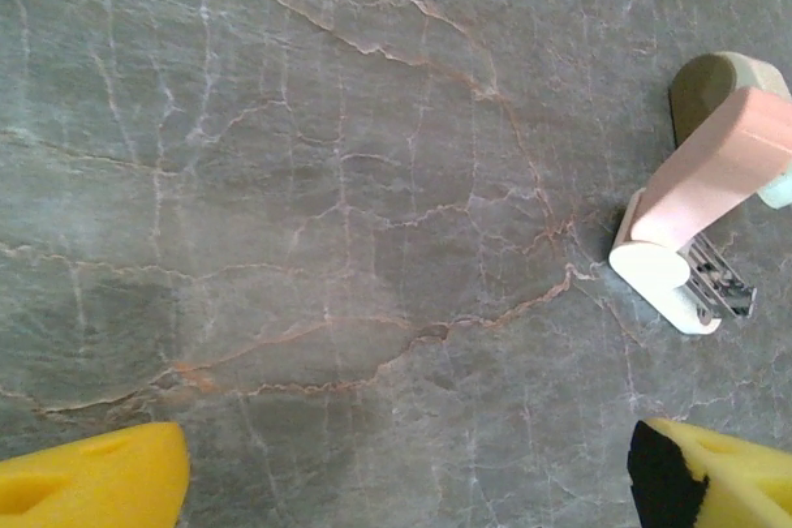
The vertical component of the stapler @ [747, 142]'s offset from the gripper axis, in the wrist image, is 44 mm up.
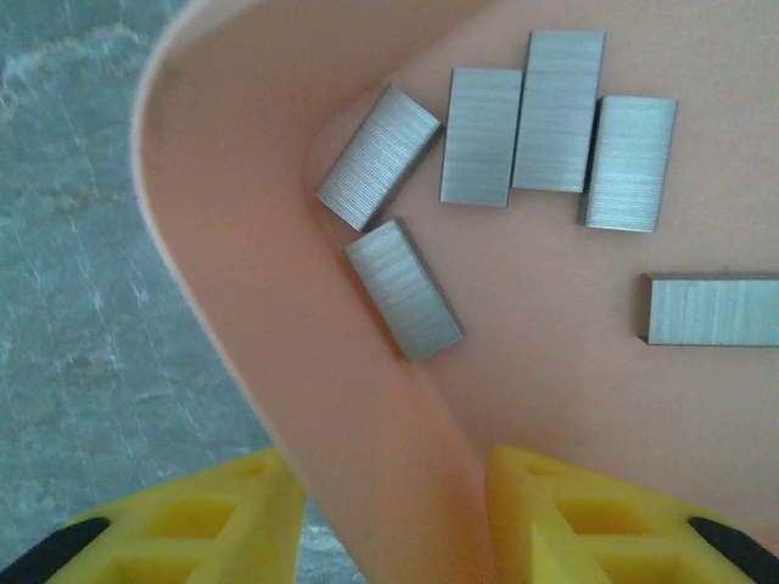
The vertical component of the metal channel @ [385, 258]'s offset from the gripper axis, in the wrist image, is 36 mm up.
